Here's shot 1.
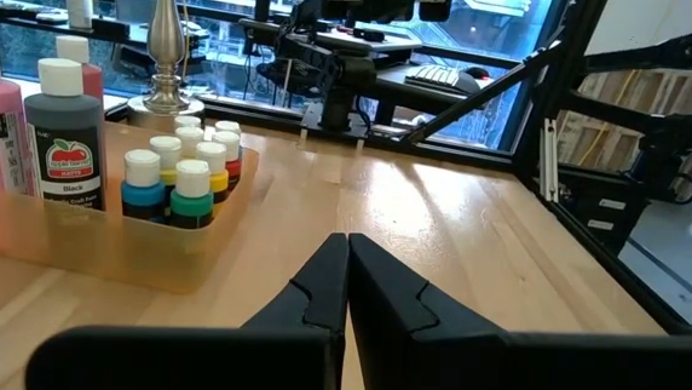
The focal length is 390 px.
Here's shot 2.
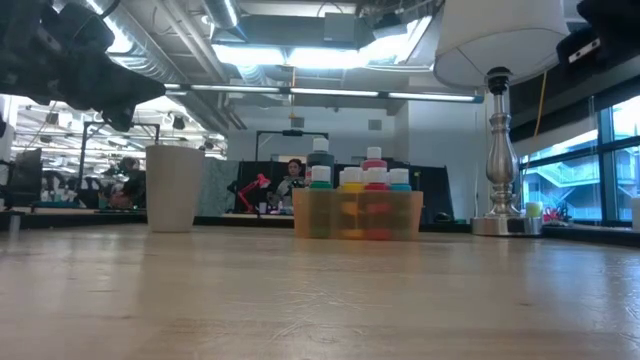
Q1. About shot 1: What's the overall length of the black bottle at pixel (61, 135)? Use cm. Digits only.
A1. 10.8

